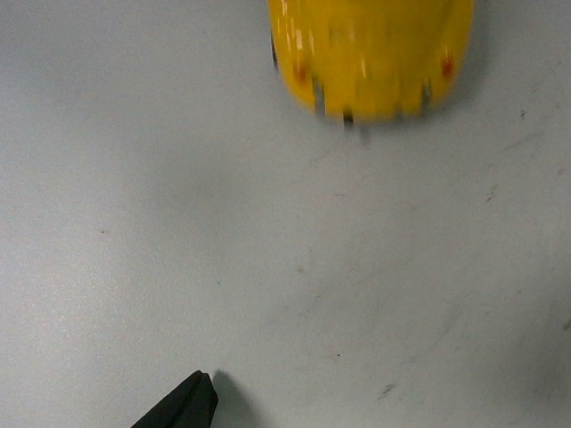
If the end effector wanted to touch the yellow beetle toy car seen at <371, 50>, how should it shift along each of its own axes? left: 1 mm, up: 64 mm, forward: 26 mm
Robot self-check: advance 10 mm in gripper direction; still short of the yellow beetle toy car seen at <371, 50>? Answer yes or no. yes
